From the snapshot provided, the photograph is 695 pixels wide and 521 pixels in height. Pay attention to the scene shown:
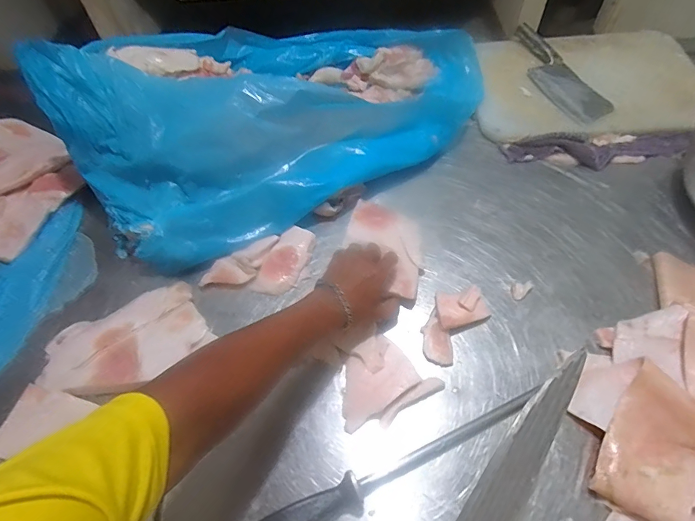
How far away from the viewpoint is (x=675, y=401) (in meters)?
0.46

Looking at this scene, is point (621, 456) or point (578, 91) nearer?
point (621, 456)

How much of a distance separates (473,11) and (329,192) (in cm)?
202.9

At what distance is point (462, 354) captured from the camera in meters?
0.54

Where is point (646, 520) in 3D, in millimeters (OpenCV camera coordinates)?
(305, 266, 417)

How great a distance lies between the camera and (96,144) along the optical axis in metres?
0.62

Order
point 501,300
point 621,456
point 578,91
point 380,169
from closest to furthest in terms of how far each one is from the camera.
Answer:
point 621,456
point 501,300
point 380,169
point 578,91

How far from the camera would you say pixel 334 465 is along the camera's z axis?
487mm

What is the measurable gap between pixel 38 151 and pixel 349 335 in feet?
2.27

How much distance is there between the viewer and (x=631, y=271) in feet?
1.96

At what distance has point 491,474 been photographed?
353mm

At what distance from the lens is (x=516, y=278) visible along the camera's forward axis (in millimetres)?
596

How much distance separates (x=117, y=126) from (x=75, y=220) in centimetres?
21.4

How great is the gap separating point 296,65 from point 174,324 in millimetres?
619

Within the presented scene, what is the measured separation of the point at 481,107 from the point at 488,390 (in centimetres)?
52.5

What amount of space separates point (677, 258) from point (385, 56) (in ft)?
2.08

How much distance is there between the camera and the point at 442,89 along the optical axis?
0.81 metres

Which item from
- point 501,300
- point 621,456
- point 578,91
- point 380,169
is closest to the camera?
point 621,456

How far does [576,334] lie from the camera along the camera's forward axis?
54.8cm

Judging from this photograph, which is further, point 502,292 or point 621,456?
point 502,292

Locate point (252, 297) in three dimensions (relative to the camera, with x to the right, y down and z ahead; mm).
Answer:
(-141, 55, 603)

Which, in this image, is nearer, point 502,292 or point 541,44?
point 502,292

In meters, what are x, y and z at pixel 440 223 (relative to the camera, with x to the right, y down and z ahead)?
(0.151, -0.060, 0.658)
